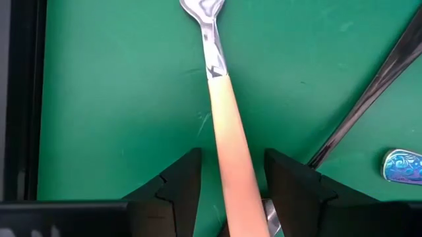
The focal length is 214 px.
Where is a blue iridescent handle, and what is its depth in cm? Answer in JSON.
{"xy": [403, 166], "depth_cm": 10.8}
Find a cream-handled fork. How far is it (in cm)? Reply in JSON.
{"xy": [227, 141], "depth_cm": 9.6}
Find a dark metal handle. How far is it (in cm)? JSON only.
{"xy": [372, 95], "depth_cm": 10.5}
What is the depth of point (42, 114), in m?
0.11
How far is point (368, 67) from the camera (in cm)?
10.5
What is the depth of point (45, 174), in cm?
11.5
